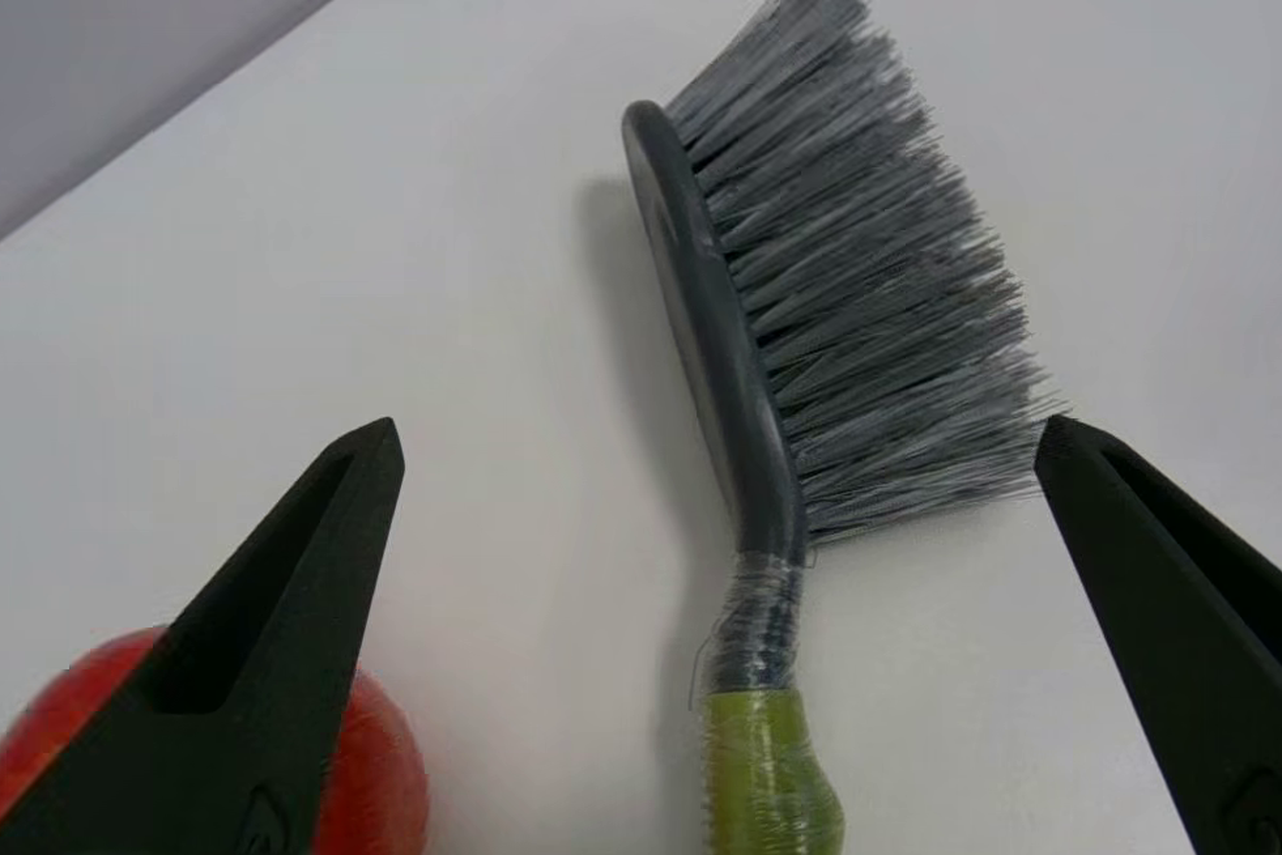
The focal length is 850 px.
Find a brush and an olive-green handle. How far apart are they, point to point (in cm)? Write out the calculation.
Brush: pixel (838, 283), depth: about 19.5 cm
Olive-green handle: pixel (774, 805), depth: about 16.5 cm
Gap across the image: about 11.1 cm
Depth gap = 19.5 - 16.5 = 3.0 cm
Straight-line distance = sqrt(gap across the image^2 + depth gap^2) = sqrt(11.1^2 + 3.0^2) = 11.5 cm
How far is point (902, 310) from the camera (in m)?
0.193
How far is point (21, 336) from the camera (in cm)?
27.0
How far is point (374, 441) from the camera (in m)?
0.113
